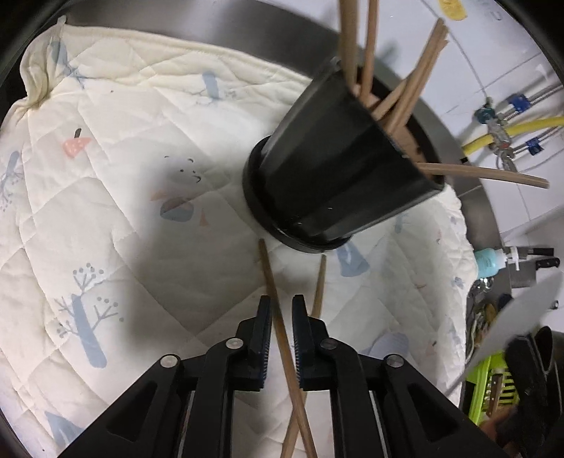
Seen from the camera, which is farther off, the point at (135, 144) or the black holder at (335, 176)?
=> The point at (135, 144)
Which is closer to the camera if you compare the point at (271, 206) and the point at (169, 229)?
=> The point at (169, 229)
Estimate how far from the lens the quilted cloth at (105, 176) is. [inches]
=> Roughly 4.3in
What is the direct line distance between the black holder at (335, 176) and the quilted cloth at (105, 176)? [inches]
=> Roughly 5.9in
